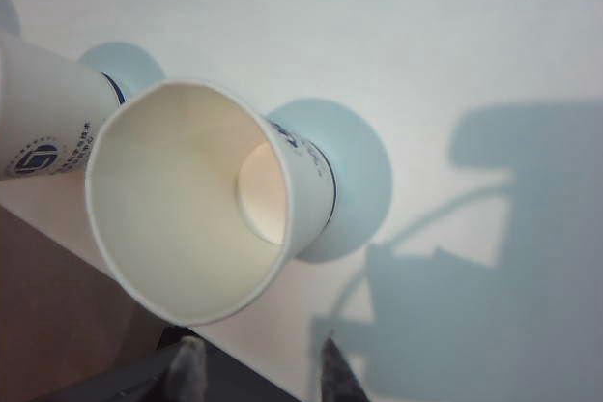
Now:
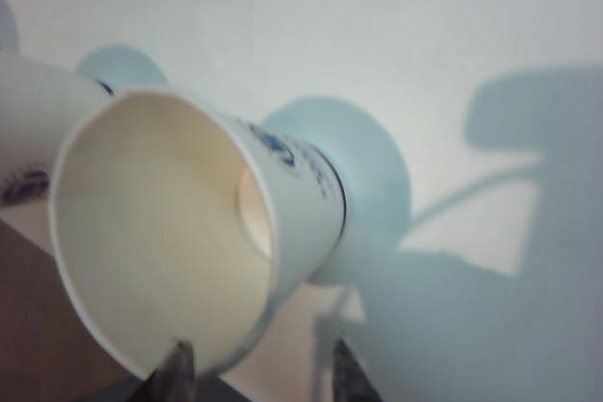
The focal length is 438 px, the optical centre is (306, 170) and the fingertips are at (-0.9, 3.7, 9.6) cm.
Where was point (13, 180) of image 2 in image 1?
[28, 151]
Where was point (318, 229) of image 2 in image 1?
[315, 217]
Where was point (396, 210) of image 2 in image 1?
[380, 203]
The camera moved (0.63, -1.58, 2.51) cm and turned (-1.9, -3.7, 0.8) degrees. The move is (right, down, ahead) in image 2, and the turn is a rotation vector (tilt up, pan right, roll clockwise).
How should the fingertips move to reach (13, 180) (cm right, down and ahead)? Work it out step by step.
In image 1: (28, 151)
Lens distortion: small
Corrected for the turn = (28, 151) rotated by (1.9, 3.7, -0.8) degrees = (65, 141)
Disparity in x = 65 - 13 = 52 px
Pixels from centre = 65 - 306 = -241 px
Depth = (focal length × move right - pixels from centre × move ahead) / disparity = (438 × 0.63 - (-241) × 2.51) / 52 = (275.94 - (-604.91)) / 52 = 880.85 / 52 = 16.9 cm
Right of the camera = (x - centre x) × depth / focal length = (13 - 306) × 16.9 / 438 = -11.3 cm
Down from the camera = (y - centre y) × depth / focal length = (180 - 170) × 16.9 / 438 = 0.4 cm
Offset = (right, down, depth) - fingertips = (-11.3, 0.4, 16.9) - (-0.9, 3.7, 9.6) = (-10.4, -3.3, 7.3) cm
Would the fingertips close on that exact spot? no
